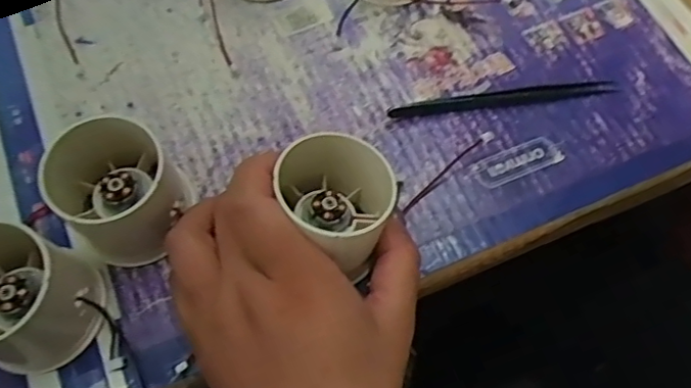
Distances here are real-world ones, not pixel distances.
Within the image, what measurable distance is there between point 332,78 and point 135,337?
0.17 meters

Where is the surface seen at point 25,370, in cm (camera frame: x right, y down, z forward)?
(-13.8, 7.6, 25.9)

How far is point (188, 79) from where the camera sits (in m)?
0.33

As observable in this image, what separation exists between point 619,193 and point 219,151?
0.682 ft

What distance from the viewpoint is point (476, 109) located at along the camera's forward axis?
1.062 ft

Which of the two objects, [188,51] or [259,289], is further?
[188,51]

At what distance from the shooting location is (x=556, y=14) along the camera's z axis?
1.156ft

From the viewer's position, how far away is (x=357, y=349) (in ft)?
0.77

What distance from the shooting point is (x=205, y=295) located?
242 millimetres

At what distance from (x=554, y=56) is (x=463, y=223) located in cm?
11.6

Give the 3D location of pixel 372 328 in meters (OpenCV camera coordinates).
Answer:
(0.011, 0.054, 0.244)

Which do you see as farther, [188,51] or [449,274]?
[188,51]

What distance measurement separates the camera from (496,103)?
0.33 m

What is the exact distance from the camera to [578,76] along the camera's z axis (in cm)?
33.5

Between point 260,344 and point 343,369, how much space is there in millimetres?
33

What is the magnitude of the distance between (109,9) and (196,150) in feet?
0.36

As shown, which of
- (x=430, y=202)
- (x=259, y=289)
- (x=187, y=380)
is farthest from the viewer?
(x=430, y=202)

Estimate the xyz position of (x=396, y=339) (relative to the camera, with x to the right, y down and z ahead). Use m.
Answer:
(0.021, 0.060, 0.249)

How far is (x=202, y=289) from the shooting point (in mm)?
243

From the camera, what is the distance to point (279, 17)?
34.7 cm

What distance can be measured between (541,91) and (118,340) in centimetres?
24.8

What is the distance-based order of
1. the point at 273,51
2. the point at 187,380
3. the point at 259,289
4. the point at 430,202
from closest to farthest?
the point at 259,289
the point at 187,380
the point at 430,202
the point at 273,51

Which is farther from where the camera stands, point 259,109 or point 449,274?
point 259,109
